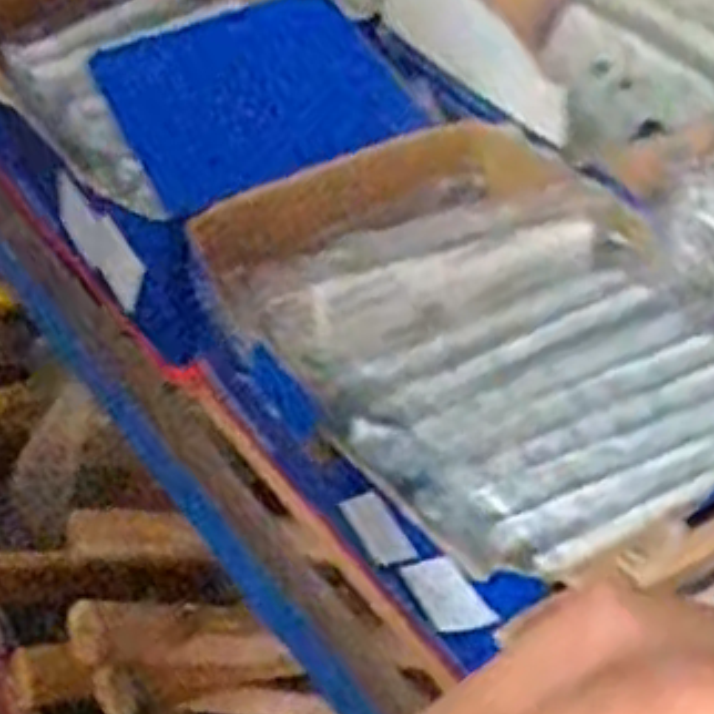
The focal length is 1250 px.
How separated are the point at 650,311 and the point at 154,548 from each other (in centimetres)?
52.7

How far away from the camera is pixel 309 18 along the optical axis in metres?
0.575

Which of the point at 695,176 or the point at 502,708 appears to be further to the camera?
the point at 695,176

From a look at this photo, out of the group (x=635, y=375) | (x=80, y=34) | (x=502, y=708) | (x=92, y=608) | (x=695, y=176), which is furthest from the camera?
(x=92, y=608)

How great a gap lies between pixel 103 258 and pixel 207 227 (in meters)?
0.080

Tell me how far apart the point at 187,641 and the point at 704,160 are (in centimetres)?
43.8

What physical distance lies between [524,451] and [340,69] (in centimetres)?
25.3

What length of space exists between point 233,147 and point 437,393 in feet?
0.700

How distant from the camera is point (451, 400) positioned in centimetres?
42.2

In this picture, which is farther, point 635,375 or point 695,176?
point 695,176

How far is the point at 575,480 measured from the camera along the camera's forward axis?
397mm

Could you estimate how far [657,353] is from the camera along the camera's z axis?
17.53 inches

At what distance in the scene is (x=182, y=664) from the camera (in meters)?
0.789

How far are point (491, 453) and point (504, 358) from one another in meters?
0.054

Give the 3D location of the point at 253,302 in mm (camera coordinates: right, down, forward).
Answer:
(-39, -20, 479)

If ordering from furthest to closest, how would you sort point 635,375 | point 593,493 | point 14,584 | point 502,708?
point 14,584 → point 635,375 → point 593,493 → point 502,708

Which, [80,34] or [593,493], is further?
[80,34]

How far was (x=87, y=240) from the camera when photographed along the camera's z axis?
550 millimetres

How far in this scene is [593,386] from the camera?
433 millimetres

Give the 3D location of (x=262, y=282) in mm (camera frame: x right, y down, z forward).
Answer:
(-36, -28, 476)

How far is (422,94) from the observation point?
0.610 metres

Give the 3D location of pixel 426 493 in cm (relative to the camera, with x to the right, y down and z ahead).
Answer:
(2.1, 4.2, 38.2)

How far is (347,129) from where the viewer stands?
59.9 cm
